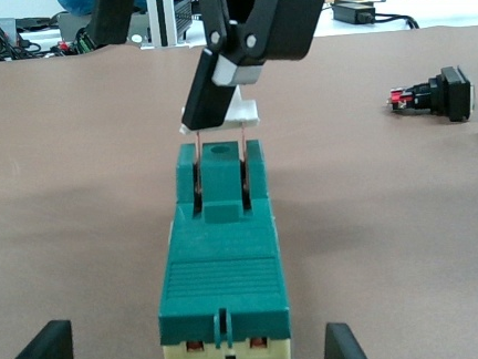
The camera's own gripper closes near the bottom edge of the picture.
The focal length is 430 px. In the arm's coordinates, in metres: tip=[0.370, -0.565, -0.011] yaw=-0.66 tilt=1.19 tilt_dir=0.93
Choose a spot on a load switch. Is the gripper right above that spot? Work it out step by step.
Load switch: at (224, 267)
Spot straight below the gripper: (198, 346)
Error right in the image: about 0.011 m
Error up in the image: about 0.007 m
Image right, in the arm's axes = (cos(yaw), sin(yaw)) = (cos(-0.66), sin(-0.66)) = (0.790, -0.613)
Image up, in the arm's axes = (-sin(yaw), cos(yaw)) = (0.613, 0.790)
Move = error right * image right + error up * image up = 0.011 * (0.790, -0.613) + 0.007 * (0.613, 0.790) = (0.013, -0.001) m
New position = tip + move = (0.370, -0.565) + (0.013, -0.001) = (0.383, -0.566) m
Distance to move = sqrt(0.013^2 + (-0.001)^2) = 0.013 m
Lined up (within 0.02 m)? 0.013 < 0.02, so yes
